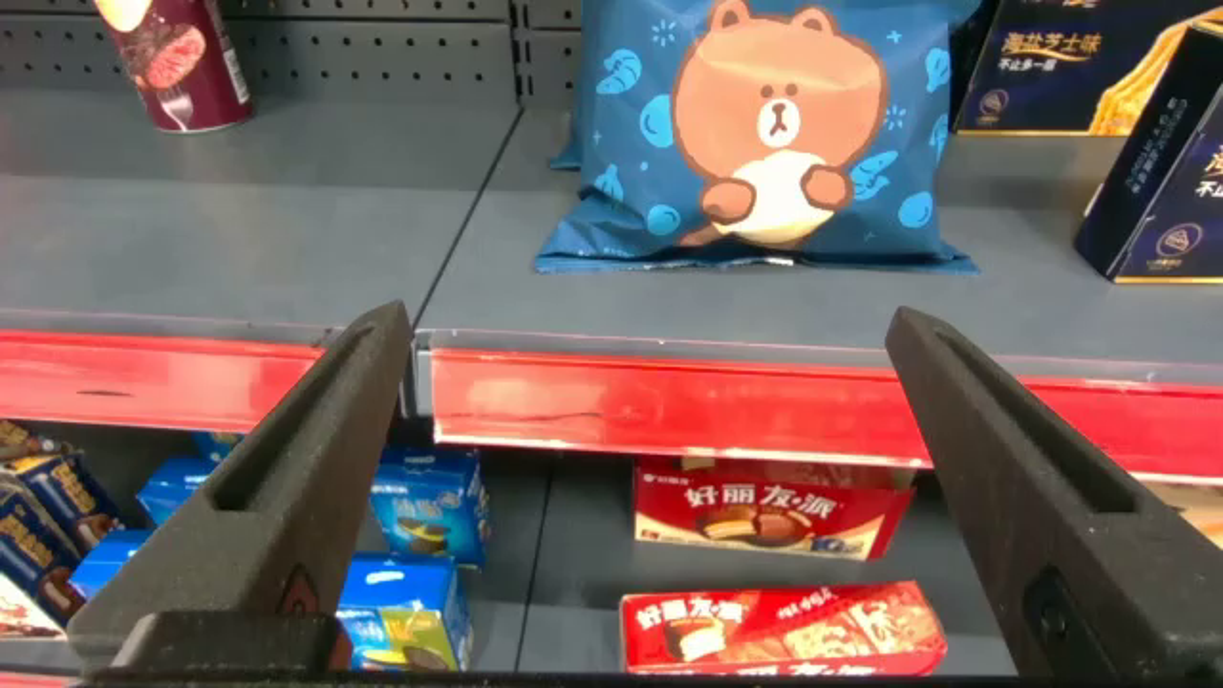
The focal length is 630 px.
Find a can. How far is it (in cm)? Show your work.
Position in the image: (167, 31)
Endpoints: (130, 76), (228, 38)
Span in pixels = √((228 - 130)² + (76 - 38)²) = 105 px
Physical span ≈ 6.6 cm
Depth = focal length · physical span / span in pixels = 630 · 6.6 / 105 = 39.6 cm
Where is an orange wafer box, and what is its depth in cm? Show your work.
Position in the image: (834, 629)
Endpoints: (622, 628), (939, 628)
Span in pixels = 939 - 622 = 317 px
Physical span ≈ 24.4 cm
Depth = focal length · physical span / span in pixels = 630 · 24.4 / 317 = 48.5 cm
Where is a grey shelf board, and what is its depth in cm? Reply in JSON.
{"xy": [597, 566], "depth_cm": 63.8}
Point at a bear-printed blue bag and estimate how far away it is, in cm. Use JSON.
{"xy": [757, 144], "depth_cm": 26.5}
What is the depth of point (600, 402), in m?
0.266
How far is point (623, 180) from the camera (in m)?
0.278
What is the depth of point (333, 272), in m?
0.307
